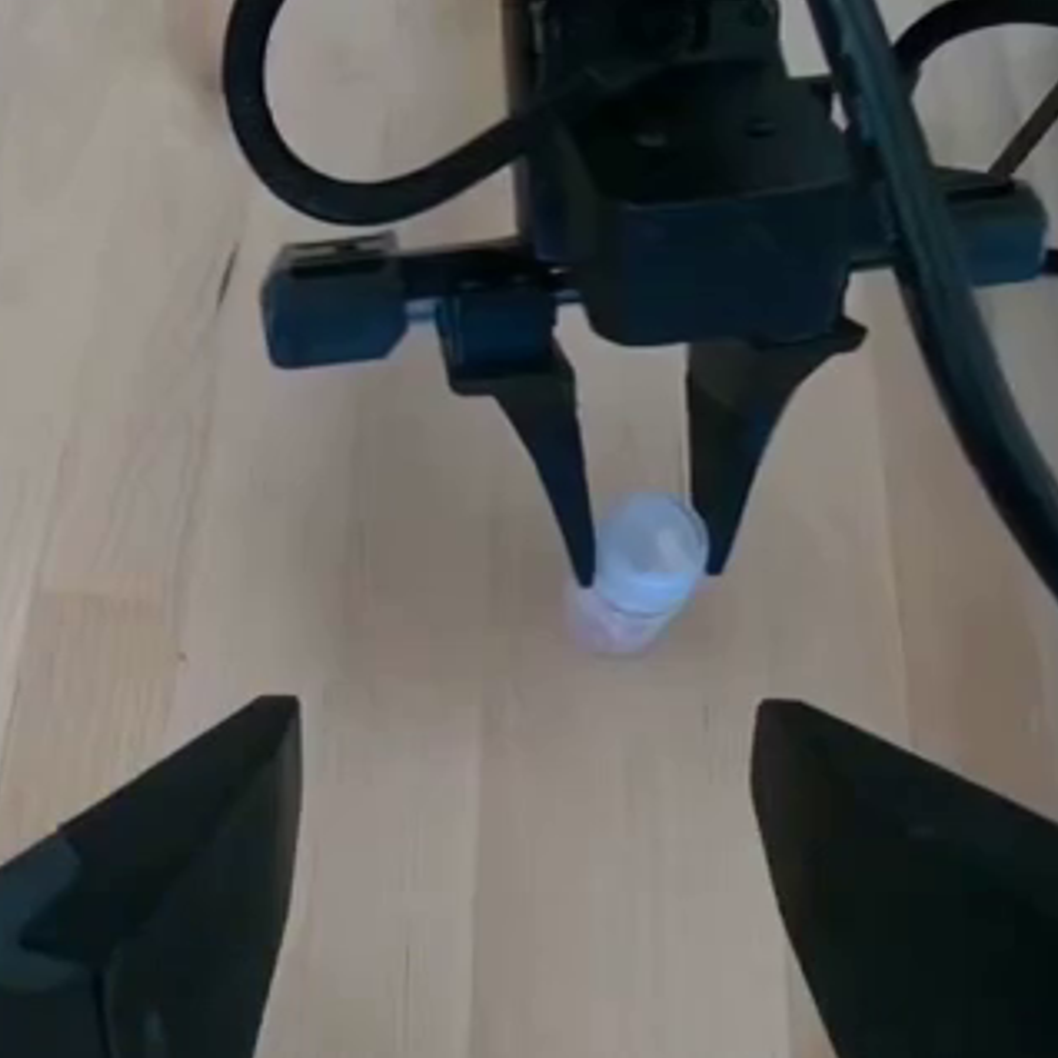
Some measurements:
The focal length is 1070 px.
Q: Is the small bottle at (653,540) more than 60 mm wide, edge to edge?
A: Nope.
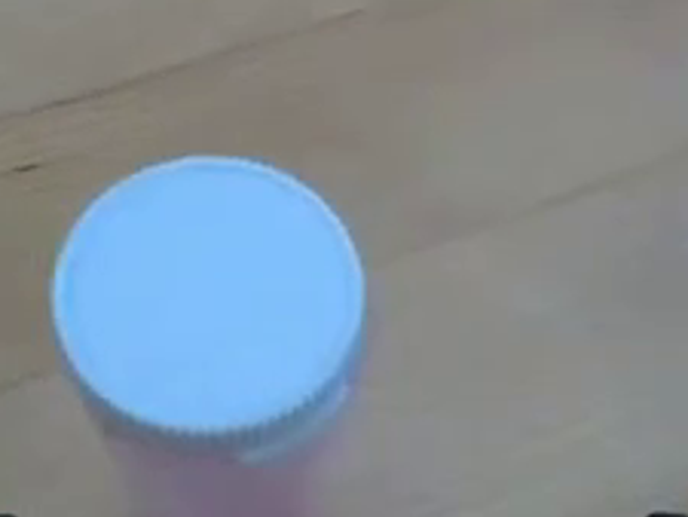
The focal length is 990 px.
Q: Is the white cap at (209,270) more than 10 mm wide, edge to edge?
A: Yep.
